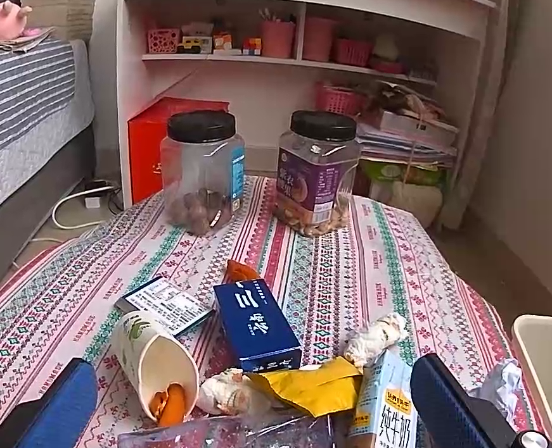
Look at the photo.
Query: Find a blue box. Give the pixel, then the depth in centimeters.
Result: (256,326), 34.0 cm
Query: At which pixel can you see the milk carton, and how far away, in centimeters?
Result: (383,424), 25.2 cm
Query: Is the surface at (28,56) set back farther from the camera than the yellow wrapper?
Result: Yes.
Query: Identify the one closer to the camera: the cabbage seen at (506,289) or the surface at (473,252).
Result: I don't see a cabbage.
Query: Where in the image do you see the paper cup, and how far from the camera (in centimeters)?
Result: (158,364), 27.2 cm
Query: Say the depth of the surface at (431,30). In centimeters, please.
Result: Roughly 118.7 cm.
